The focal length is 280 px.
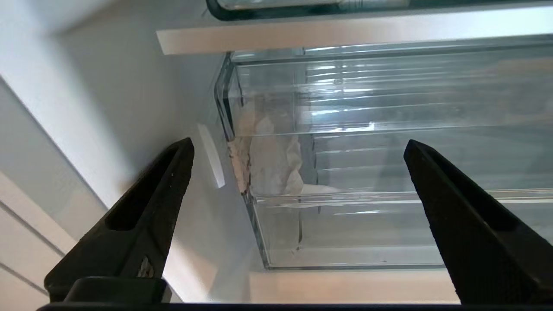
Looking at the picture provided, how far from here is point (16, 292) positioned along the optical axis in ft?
0.790
